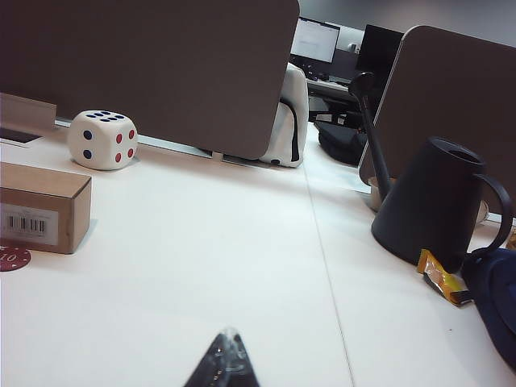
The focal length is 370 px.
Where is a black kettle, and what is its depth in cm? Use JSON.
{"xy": [429, 209], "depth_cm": 53.1}
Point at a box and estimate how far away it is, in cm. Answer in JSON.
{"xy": [45, 203], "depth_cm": 37.0}
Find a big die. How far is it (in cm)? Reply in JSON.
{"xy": [102, 136], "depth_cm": 58.2}
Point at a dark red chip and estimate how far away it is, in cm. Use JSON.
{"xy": [14, 258], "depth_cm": 36.7}
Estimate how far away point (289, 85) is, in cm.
77.9
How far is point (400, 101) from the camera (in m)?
0.717
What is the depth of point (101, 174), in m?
0.593
